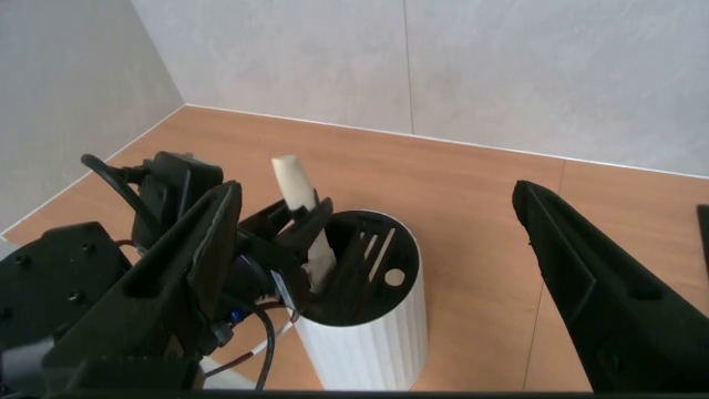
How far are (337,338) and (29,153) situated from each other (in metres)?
0.91

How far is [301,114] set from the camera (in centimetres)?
89.4

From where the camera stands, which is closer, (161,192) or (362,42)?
(161,192)

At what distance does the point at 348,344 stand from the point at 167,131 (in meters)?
0.97

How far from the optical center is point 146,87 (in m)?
1.02

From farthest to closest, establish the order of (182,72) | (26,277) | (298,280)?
(182,72) → (298,280) → (26,277)

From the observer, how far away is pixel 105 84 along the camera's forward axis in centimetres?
93.0

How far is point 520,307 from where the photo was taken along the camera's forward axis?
477 mm

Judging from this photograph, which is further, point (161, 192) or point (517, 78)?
point (517, 78)

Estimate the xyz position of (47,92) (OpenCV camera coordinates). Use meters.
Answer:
(-0.708, -0.244, 0.831)

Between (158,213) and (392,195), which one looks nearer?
(158,213)

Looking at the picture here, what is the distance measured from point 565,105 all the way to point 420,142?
0.28m

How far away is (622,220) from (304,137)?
661 millimetres

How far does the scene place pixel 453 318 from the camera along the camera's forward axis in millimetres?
483

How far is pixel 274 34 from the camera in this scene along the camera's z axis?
2.513 ft

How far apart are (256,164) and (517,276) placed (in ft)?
1.99

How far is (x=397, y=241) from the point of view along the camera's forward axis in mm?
398

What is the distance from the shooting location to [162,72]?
1042 mm

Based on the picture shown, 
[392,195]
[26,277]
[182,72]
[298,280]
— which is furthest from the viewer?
[182,72]

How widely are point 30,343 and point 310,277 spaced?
0.707 ft

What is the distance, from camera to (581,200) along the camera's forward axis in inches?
23.44

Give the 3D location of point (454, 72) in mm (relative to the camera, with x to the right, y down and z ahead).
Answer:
(181, -224, 645)

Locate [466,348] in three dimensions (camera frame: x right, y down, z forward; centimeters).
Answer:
(14.2, 18.8, 44.9)
